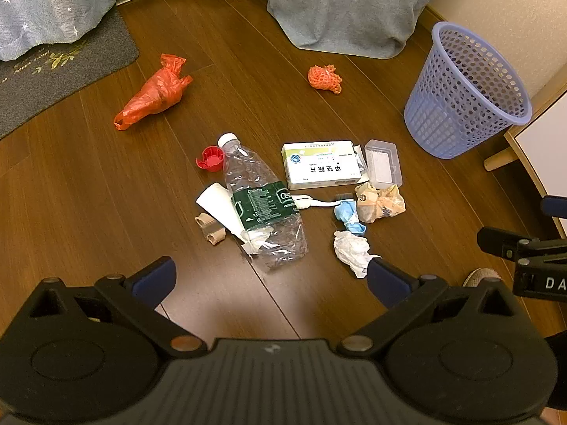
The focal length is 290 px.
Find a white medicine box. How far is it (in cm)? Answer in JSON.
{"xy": [321, 165], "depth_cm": 46.7}
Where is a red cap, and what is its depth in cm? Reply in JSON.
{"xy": [210, 158], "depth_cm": 45.3}
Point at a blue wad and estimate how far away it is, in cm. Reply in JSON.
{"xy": [348, 216], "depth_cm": 44.0}
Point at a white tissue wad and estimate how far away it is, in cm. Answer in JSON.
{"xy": [352, 250], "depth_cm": 41.1}
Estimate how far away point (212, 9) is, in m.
0.63
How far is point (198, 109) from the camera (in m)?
0.50
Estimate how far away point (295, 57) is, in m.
0.59
